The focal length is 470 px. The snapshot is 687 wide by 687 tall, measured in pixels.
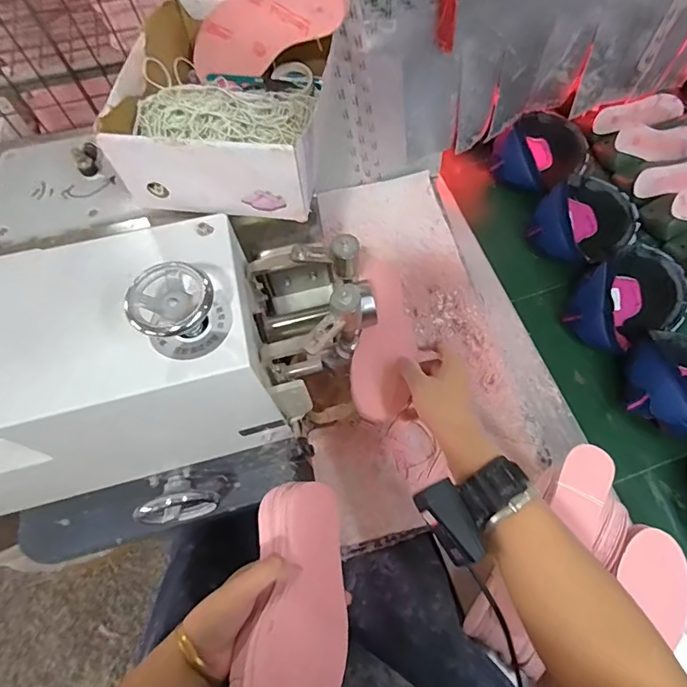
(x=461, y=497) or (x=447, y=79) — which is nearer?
(x=461, y=497)

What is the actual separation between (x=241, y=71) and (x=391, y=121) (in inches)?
10.55

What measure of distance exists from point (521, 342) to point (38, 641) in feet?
4.318

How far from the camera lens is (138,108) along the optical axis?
0.470m

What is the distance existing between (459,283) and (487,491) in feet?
1.351

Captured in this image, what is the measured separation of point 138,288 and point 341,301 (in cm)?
17.7

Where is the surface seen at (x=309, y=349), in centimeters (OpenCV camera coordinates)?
(-3.1, 0.6, 46.6)

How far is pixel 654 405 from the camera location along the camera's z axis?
23.49 inches

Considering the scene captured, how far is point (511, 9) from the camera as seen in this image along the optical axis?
2.042ft

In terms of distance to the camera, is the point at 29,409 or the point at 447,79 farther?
the point at 447,79

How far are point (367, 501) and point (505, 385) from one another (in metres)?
0.248

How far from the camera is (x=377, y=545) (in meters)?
0.580

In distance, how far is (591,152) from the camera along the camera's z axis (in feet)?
2.920

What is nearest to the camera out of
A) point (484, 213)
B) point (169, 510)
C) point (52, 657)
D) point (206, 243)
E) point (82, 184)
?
point (206, 243)

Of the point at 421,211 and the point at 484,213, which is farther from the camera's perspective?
the point at 484,213

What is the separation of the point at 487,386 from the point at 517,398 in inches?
1.72

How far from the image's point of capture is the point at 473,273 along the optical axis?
741 mm

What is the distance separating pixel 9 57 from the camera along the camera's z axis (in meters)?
0.744

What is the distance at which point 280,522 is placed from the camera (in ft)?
1.556

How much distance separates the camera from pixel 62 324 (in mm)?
450

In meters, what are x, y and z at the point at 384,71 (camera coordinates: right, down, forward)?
(0.060, -0.381, 0.657)

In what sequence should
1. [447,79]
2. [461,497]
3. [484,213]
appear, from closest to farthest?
1. [461,497]
2. [447,79]
3. [484,213]

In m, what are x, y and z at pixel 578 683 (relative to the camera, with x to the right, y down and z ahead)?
(0.167, 0.240, 0.320)
